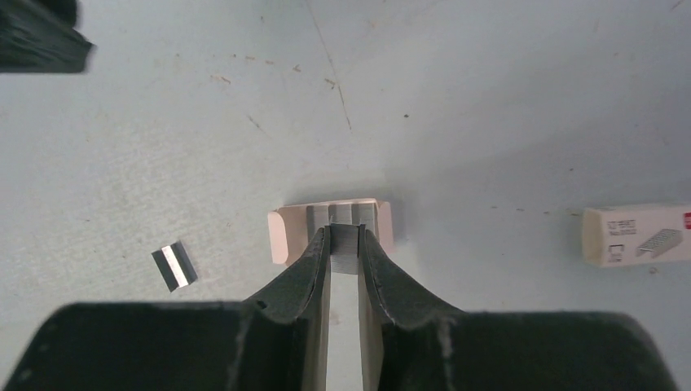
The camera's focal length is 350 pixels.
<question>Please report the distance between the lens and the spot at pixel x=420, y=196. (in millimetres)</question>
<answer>The spot at pixel x=420, y=196 is at a depth of 200 mm.</answer>
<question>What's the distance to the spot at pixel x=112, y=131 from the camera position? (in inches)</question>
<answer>From the viewpoint of this photo, the spot at pixel x=112, y=131 is 7.9 in away.</answer>
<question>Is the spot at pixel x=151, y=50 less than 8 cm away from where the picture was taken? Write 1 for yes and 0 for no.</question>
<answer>0</answer>
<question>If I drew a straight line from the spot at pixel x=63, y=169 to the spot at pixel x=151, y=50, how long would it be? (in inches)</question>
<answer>The estimated distance from the spot at pixel x=151, y=50 to the spot at pixel x=63, y=169 is 3.4 in.</answer>
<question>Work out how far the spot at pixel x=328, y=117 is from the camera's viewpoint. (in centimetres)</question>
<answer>The spot at pixel x=328, y=117 has a depth from the camera of 19.6 cm.</answer>
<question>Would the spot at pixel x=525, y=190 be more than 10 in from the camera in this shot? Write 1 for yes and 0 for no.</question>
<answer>0</answer>
